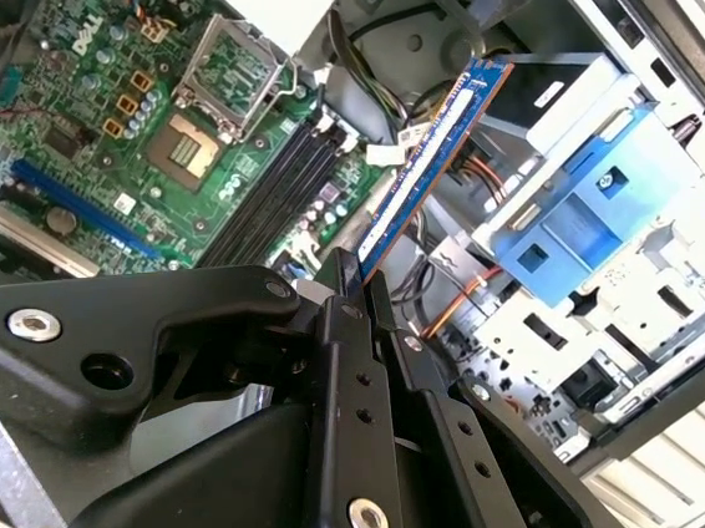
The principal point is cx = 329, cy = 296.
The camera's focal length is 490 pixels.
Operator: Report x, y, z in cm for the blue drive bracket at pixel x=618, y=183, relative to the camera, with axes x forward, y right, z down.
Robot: (21.0, 12.4, -4.9)
